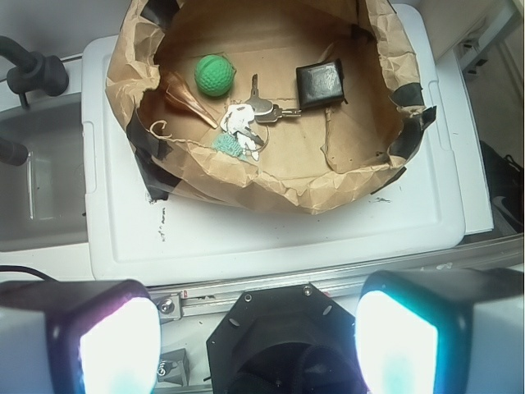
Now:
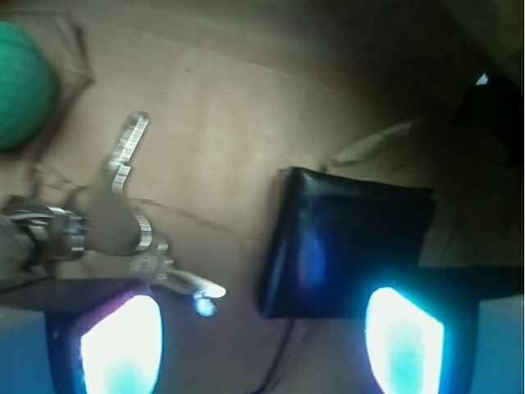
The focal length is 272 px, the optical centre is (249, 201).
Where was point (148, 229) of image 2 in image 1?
[271, 105]
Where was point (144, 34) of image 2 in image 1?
[248, 51]
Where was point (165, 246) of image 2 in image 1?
[278, 108]
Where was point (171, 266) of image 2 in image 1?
[282, 113]
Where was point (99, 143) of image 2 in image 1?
[248, 86]
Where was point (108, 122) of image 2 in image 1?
[248, 79]
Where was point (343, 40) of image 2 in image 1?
[309, 30]
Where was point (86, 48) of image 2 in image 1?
[232, 61]
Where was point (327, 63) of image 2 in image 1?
[307, 39]
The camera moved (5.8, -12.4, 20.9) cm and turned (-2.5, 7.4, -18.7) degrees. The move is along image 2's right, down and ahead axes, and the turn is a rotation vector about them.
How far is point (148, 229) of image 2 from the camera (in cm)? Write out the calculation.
Same point in image 1: (271, 105)
Lens distortion: small
Corrected for the turn = (271, 105) rotated by (2.5, -7.4, 18.7) degrees = (268, 99)
Disparity in y = 99 - 229 = -130 px
Pixels from centre = 99 - 201 = -102 px
Depth = (focal length × move down - pixels from centre × move ahead) / disparity = (272 × (-12.4) - (-102) × 20.9) / (-130) = (-3372.8 - (-2131.8)) / (-130) = -1241 / (-130) = 9.5 cm
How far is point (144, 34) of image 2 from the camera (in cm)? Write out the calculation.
Same point in image 1: (248, 51)
Lens distortion: too large to triangulate
Depth ≈ 9.8 cm
